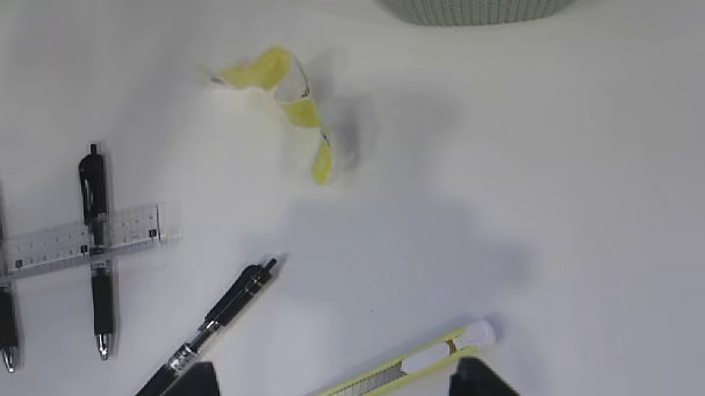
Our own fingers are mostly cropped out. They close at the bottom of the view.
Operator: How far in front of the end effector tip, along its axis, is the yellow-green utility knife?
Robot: About 159 millimeters
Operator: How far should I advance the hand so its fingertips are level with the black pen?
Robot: About 198 millimeters
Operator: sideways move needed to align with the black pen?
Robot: 79 millimeters to the left
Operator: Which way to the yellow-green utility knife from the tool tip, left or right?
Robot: Right
